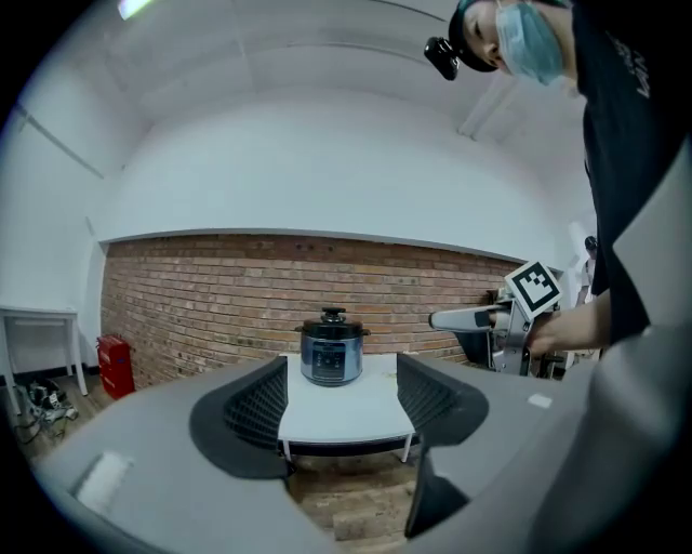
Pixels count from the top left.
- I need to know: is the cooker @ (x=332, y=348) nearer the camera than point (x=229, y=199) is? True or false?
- True.
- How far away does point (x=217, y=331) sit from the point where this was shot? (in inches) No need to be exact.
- 32 in.
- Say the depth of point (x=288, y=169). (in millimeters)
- 867 mm.
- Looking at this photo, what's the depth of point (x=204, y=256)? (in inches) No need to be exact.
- 35 in.
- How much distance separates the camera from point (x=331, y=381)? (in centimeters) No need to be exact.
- 50 cm.
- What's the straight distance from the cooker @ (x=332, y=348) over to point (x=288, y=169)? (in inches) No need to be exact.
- 40 in.
